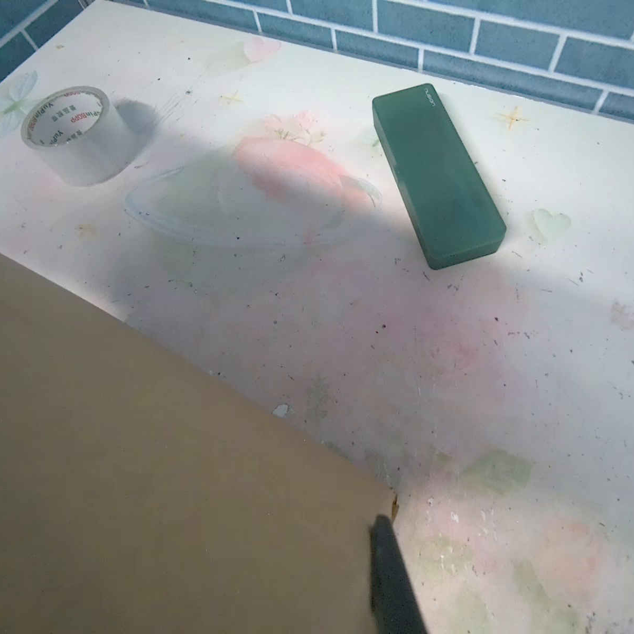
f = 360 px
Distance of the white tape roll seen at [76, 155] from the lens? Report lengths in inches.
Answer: 14.5 in from the camera.
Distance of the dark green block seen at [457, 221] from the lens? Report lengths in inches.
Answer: 12.5 in from the camera.
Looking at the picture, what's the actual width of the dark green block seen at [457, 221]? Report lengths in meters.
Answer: Maybe 0.074 m.
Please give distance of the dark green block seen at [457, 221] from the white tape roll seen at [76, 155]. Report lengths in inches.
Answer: Approximately 15.4 in.
